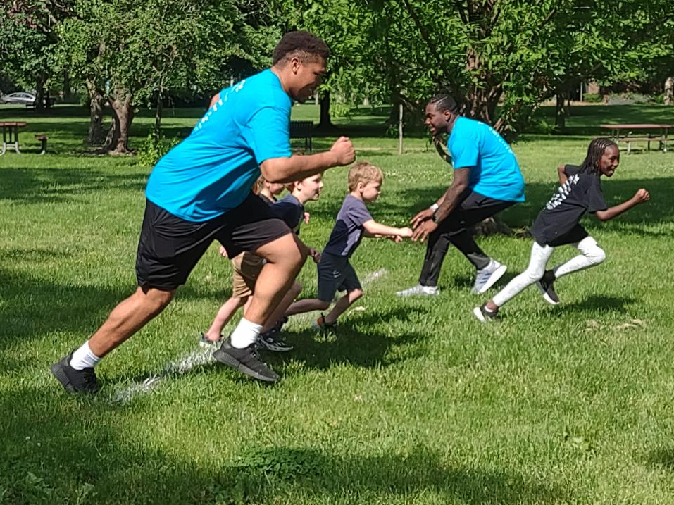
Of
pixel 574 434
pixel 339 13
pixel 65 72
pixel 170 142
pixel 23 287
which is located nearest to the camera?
pixel 574 434

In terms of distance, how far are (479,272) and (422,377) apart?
302 centimetres

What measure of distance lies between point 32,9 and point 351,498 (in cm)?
2727

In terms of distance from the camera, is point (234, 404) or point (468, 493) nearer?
point (468, 493)

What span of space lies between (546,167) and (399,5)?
13184 millimetres

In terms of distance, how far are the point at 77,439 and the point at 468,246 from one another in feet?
16.0

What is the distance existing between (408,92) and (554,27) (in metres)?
2.01

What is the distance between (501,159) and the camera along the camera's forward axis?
8.62 m

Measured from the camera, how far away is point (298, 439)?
16.0ft

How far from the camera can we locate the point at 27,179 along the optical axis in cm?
1949

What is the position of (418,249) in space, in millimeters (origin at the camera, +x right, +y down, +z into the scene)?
(937, -32, 11273)

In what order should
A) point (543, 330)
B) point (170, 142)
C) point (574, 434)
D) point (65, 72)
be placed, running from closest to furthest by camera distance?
point (574, 434) < point (543, 330) < point (170, 142) < point (65, 72)

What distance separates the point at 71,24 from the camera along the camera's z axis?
2596 centimetres

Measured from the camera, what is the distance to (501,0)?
466 inches

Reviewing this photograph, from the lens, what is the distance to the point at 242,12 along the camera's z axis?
118 ft

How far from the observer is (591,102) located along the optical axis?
78685mm

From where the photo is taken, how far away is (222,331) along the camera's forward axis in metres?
7.21

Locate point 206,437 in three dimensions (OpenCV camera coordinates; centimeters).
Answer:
(-65, 91, 487)

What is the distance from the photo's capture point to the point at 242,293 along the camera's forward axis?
6746mm

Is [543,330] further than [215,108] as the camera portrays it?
Yes

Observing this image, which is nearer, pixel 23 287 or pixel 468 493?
pixel 468 493

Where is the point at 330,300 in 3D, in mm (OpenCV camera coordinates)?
(-46, 346, 7094)

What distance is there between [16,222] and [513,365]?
8734 millimetres
